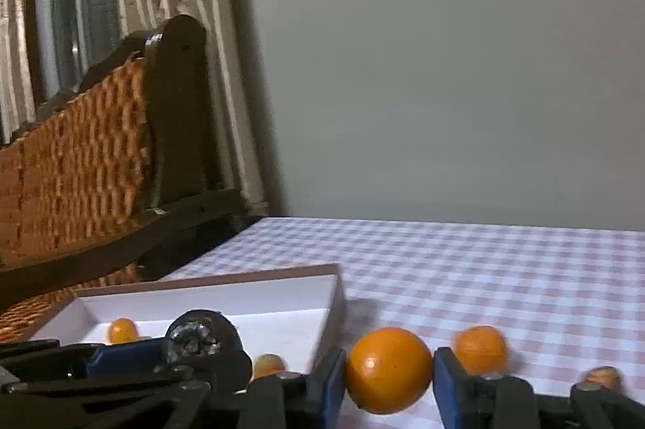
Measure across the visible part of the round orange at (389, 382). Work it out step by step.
Actual size ≈ 2.8 cm
Endpoints: (389, 327), (389, 413)
Size in pixels = 413 − 327 = 86 px
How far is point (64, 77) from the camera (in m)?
1.493
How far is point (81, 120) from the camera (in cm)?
79.1
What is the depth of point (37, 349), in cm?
15.5
